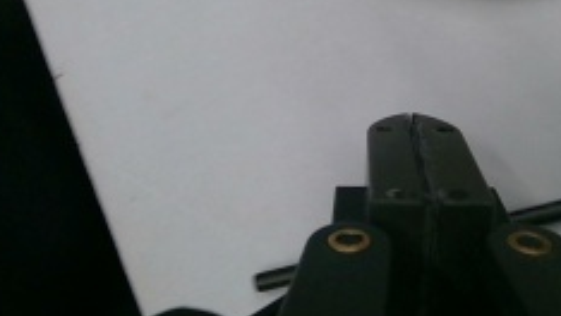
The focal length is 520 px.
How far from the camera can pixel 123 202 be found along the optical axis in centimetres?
14.6

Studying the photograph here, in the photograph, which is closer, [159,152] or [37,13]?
[159,152]

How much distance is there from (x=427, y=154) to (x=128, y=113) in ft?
0.321

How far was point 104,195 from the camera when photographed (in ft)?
0.485

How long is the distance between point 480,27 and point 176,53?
3.44 inches

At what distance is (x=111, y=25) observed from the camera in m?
0.168

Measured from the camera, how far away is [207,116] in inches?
5.78

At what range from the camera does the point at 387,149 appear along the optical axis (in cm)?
8.9

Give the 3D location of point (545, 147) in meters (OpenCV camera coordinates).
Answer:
(0.063, -0.002, 0.117)

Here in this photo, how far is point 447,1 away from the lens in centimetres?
13.7

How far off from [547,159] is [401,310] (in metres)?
0.065

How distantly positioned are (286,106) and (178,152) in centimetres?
3.1

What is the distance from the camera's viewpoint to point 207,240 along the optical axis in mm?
135

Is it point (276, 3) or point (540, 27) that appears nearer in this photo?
point (540, 27)

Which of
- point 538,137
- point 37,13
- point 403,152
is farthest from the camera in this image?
point 37,13

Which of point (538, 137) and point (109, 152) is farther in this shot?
point (109, 152)

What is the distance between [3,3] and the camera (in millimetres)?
241

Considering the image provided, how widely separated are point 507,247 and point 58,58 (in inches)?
5.84

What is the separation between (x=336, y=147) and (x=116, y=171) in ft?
0.200

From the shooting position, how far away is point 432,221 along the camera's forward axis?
0.072 meters

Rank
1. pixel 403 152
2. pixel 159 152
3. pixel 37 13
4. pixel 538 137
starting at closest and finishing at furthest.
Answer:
pixel 403 152
pixel 538 137
pixel 159 152
pixel 37 13

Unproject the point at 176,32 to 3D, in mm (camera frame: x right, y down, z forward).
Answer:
(-31, -38, 160)

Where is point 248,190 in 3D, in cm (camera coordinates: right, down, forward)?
(-0.8, 0.8, 13.6)
